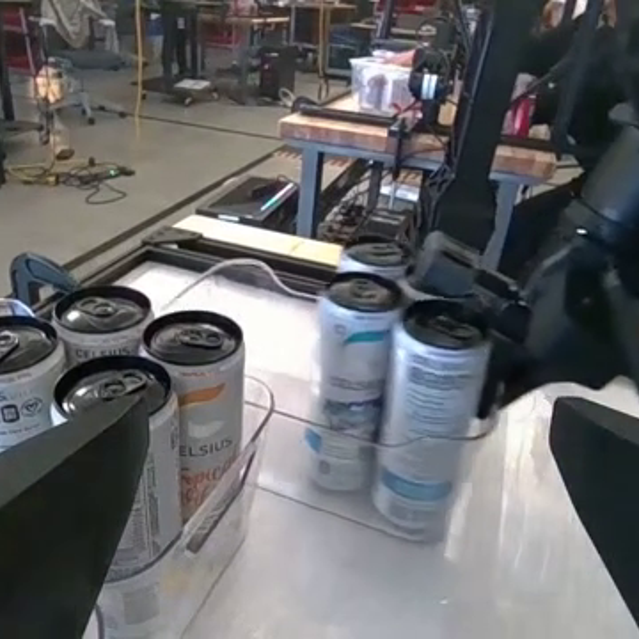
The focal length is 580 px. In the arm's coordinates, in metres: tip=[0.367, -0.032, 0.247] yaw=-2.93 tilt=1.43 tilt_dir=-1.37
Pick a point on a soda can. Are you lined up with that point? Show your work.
Soda can: pixel (359, 307)
Going straight down, the gripper lands: below the picture
Gap right in the picture ~ 0.031 m
Gap up in the picture ~ 0.233 m
Picture right, in the arm's axes = (cos(yaw), sin(yaw)) = (cos(-2.93), sin(-2.93)) = (-0.978, -0.210)
Picture up, in the arm's axes = (-sin(yaw), cos(yaw)) = (0.210, -0.978)
Move = gap right * picture right + gap up * picture up = 0.031 * (-0.978, -0.210) + 0.233 * (0.210, -0.978) = (0.019, -0.234) m
Target = tip + move = (0.367, -0.032) + (0.019, -0.234) = (0.386, -0.266) m
Distance to move = sqrt(0.019**2 + (-0.234)**2) = 0.235 m
Lined up (within 0.02 m)? 0.235 >= 0.02, so no
